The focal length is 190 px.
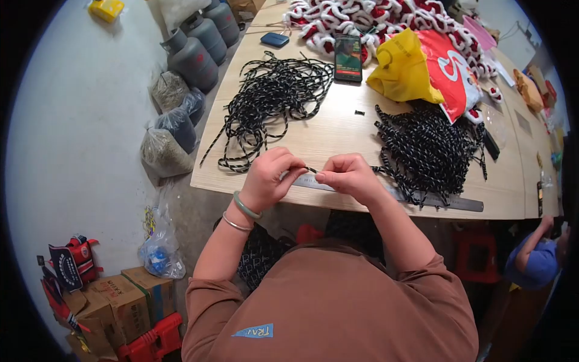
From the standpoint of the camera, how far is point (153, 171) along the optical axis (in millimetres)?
1130

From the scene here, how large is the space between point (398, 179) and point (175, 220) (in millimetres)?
1455

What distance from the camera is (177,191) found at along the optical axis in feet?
4.133

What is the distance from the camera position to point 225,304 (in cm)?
26.7

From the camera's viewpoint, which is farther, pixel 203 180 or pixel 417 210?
pixel 203 180

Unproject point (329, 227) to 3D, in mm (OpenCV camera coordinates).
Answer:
(132, 155, 599)

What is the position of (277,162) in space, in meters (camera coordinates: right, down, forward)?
(-0.018, -0.029, 0.290)

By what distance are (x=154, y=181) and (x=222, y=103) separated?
3.713ft

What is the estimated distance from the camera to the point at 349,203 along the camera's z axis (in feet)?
1.248

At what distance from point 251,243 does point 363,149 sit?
44.8 centimetres

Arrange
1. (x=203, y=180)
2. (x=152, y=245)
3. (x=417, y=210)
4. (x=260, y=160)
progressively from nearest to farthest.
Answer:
1. (x=260, y=160)
2. (x=417, y=210)
3. (x=203, y=180)
4. (x=152, y=245)

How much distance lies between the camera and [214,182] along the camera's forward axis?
435 mm

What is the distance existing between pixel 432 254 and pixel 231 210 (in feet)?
1.281

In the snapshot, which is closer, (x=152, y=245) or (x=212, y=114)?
(x=212, y=114)

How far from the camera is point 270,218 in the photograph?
3.455 feet

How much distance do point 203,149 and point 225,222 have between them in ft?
0.778

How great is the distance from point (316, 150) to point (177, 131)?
115.7 cm

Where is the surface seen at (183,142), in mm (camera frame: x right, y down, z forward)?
(-767, -274, 1179)

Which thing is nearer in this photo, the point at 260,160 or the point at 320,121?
the point at 260,160

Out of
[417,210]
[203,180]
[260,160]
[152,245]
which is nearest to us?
[260,160]

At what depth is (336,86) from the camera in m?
0.438

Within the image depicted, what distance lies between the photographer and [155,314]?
731 mm

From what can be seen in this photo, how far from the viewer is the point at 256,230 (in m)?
0.642
